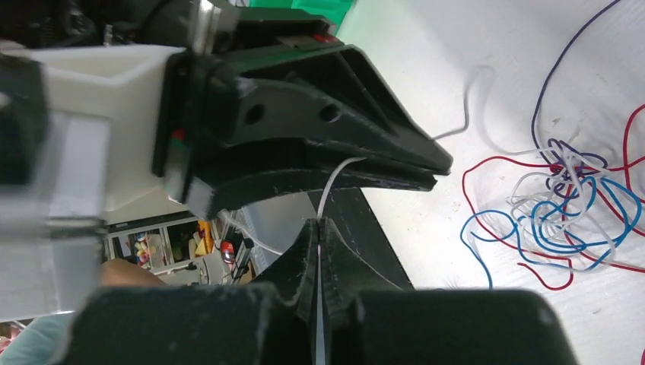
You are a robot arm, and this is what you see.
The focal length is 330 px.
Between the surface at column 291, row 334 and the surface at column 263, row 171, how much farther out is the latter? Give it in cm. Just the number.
8.2
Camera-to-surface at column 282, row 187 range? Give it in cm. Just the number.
14.3
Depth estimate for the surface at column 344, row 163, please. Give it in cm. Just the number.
14.8
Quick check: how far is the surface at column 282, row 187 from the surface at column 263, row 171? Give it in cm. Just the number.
1.6
